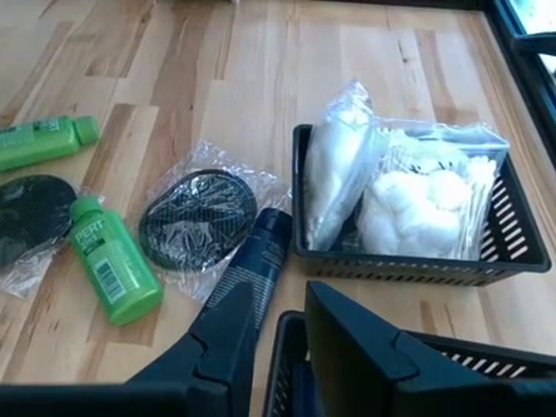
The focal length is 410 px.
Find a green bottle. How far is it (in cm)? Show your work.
Pixel: (120, 276)
Opposite edges: (86, 270), (136, 244)
Apparent size = √((136 − 86)² + (270 − 244)²) = 56 px
Actual size ≈ 3.7 cm
Depth = focal length × actual size / apparent size = 410 × 3.7 / 56 = 27.1 cm
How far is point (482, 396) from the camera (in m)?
0.04
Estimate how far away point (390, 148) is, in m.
0.28
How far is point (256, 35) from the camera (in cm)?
46.4
